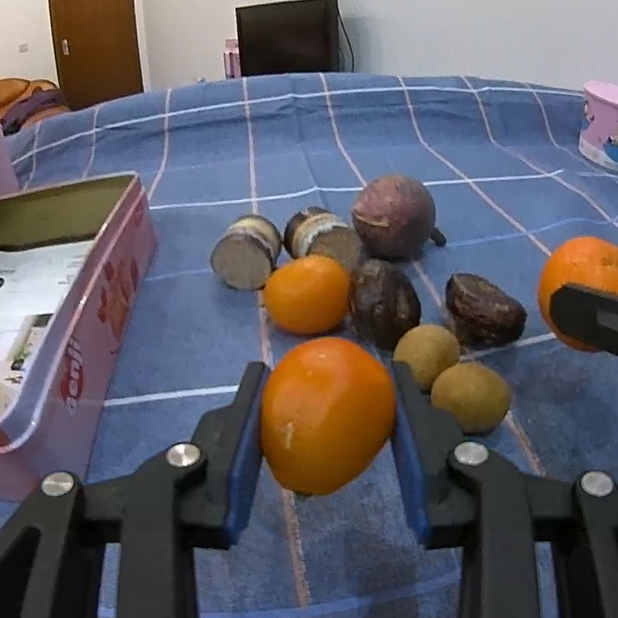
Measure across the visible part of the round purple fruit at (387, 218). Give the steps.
Actual size ≈ 4.7 cm
Edge pixels: (351, 218), (435, 218)
Size in the image = 435 − 351 = 84 px
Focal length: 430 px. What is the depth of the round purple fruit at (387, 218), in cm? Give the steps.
Distance from the camera = focal length × actual size / size in the image = 430 × 4.7 / 84 = 24.1 cm
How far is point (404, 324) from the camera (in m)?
0.176
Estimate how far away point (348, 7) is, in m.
1.551
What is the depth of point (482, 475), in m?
0.070
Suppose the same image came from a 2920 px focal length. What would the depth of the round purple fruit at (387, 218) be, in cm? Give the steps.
Distance from the camera = focal length × actual size / size in the image = 2920 × 4.7 / 84 = 163.4 cm
